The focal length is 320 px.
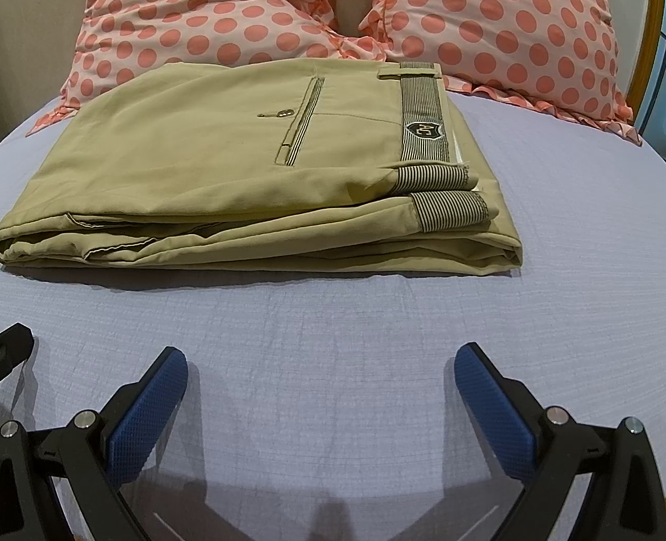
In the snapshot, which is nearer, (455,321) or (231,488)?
(231,488)

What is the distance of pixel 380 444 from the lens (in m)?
0.096

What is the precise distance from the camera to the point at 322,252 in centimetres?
13.5

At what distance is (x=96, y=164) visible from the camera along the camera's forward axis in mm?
171

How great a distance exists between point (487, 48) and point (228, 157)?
1.050 ft

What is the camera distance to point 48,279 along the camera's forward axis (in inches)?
5.12

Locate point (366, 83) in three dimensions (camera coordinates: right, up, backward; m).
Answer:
(0.028, 0.149, -0.224)

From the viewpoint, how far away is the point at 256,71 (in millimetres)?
225

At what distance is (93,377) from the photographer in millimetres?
101

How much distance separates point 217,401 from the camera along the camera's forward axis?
102mm

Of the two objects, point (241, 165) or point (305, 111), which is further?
point (305, 111)

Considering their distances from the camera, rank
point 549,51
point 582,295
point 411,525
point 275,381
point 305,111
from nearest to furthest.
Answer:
point 411,525 < point 275,381 < point 582,295 < point 305,111 < point 549,51

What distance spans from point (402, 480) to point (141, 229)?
14.6cm

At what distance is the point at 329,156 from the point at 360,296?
75mm

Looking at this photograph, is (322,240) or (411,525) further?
(322,240)

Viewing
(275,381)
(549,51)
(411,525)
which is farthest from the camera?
(549,51)

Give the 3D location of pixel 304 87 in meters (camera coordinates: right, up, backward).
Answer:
(-0.021, 0.141, -0.219)

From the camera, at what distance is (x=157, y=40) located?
278 mm

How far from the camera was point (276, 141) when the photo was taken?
16.7cm

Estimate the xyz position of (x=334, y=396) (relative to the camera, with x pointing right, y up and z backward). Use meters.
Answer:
(0.001, -0.044, -0.106)

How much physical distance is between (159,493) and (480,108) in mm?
375

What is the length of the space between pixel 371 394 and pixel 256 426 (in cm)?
4.1

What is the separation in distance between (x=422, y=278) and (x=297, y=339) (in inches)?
2.41
